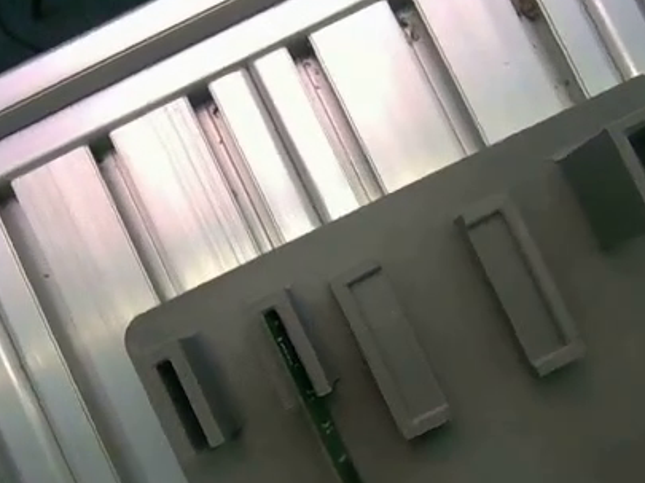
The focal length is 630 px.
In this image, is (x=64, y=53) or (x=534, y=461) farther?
(x=64, y=53)

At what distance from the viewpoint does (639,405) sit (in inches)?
8.12

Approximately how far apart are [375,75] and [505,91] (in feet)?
0.15

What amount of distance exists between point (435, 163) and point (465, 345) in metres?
0.06

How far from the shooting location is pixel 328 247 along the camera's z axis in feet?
0.71

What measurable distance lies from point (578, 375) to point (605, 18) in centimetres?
12.7

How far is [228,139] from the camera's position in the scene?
0.770 feet

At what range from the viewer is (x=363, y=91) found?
229 mm

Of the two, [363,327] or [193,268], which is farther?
[193,268]

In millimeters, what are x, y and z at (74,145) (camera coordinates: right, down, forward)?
(-90, -34, 231)

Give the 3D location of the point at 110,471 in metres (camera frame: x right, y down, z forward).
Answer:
(-0.075, 0.081, 0.216)

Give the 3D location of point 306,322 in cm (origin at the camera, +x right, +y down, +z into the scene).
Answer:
(-0.5, 2.7, 20.8)

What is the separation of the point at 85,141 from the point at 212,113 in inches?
1.85

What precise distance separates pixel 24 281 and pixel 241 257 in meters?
0.08

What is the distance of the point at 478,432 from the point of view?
207 mm

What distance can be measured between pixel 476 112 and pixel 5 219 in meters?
0.17

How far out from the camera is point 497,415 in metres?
0.21

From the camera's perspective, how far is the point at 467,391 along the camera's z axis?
20.8 centimetres

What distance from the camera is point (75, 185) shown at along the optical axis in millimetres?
228

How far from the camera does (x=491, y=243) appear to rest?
0.673 ft
